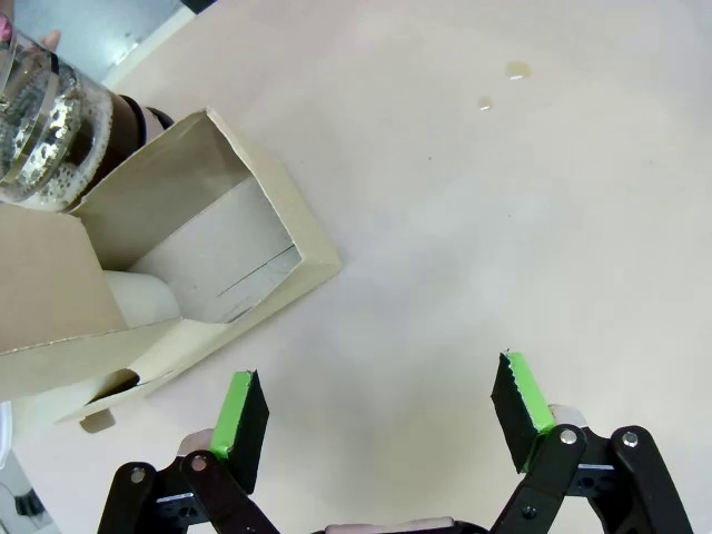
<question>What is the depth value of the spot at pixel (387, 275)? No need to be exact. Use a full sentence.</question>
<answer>Looking through the camera, the spot at pixel (387, 275) is about 0.24 meters away.</answer>
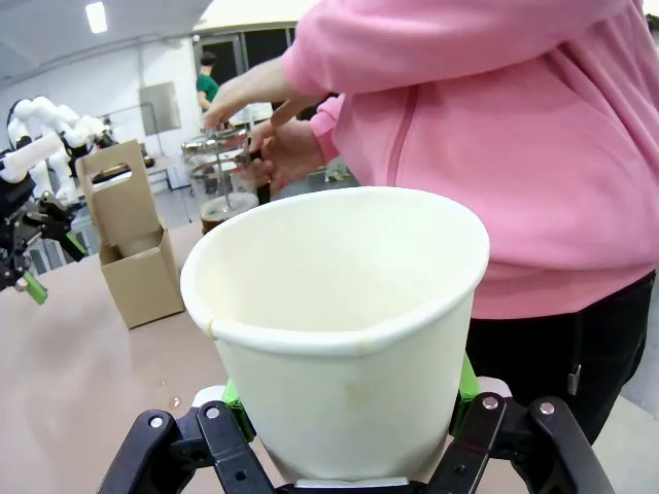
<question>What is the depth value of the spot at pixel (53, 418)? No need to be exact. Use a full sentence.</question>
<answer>Looking through the camera, the spot at pixel (53, 418) is about 0.28 meters away.</answer>
